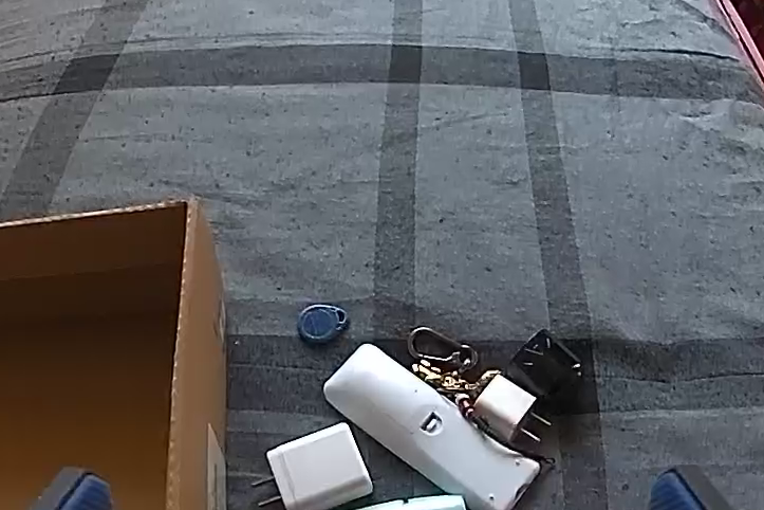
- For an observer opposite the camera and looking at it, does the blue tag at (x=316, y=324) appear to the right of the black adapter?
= yes
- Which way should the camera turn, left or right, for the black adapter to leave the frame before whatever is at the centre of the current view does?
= left
